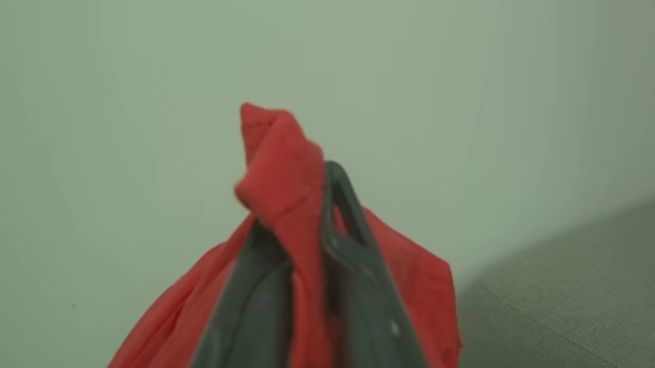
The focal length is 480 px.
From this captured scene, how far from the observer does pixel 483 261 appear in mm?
784

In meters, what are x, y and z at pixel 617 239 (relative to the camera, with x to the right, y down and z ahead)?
(0.479, 0.091, 0.787)

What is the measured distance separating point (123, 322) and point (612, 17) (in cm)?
85.2

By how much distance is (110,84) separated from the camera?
0.452 metres

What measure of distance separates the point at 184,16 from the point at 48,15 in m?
0.125

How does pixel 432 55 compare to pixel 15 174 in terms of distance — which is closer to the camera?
pixel 15 174

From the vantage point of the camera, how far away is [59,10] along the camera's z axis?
40.9 centimetres

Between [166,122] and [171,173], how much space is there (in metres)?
0.057

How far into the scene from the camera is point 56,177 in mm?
452

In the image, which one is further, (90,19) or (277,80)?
(277,80)

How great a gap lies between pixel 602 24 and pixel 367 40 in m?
0.446

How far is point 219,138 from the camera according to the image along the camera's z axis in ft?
1.710

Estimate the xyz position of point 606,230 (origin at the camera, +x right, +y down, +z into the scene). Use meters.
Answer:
(0.485, 0.081, 0.830)

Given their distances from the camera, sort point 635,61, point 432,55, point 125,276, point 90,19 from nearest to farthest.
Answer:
point 90,19, point 125,276, point 432,55, point 635,61

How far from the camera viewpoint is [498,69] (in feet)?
2.255

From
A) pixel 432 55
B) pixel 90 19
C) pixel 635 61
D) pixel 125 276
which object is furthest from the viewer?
pixel 635 61

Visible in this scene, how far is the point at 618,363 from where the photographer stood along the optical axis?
526mm

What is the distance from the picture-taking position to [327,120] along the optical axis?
0.579 m

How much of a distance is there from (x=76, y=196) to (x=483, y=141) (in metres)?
0.556

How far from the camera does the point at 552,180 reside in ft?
2.647

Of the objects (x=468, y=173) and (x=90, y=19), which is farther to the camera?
(x=468, y=173)

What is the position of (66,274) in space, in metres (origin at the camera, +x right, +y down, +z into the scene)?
(-0.274, 0.095, 0.481)

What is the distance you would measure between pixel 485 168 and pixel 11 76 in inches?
24.73
